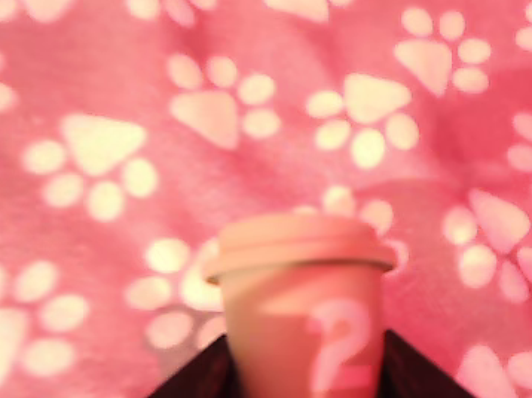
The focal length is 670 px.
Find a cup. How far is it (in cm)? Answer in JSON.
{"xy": [297, 276], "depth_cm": 10.9}
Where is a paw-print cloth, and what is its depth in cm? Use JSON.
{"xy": [83, 54], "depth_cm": 19.2}
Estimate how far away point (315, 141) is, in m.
0.192
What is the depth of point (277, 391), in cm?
10.9
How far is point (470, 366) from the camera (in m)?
0.172
